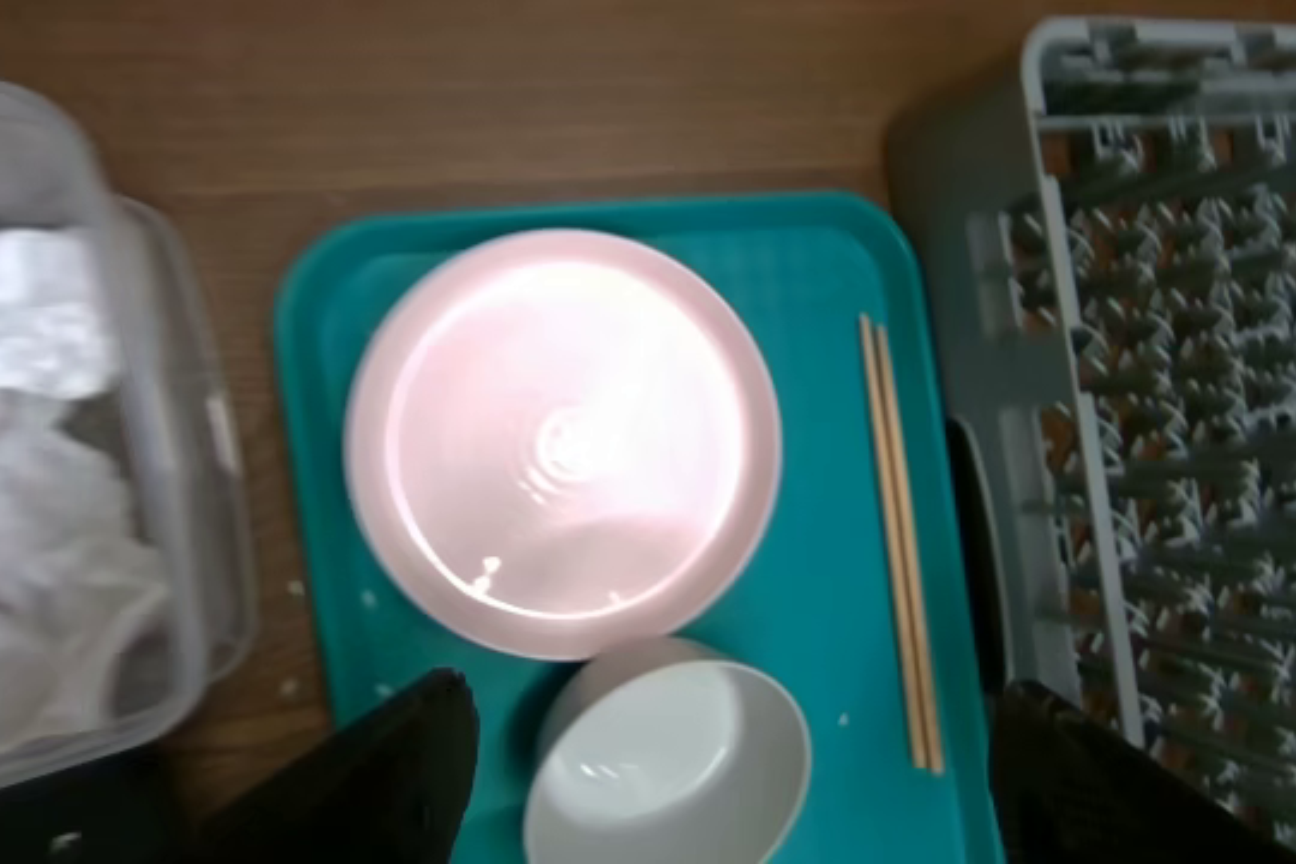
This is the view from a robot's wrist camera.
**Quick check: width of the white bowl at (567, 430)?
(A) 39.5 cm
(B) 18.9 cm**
B

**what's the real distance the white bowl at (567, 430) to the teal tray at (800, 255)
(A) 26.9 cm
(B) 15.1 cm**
B

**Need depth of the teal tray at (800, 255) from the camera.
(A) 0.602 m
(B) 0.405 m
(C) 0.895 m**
B

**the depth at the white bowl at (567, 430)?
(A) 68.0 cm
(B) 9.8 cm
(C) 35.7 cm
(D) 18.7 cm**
C

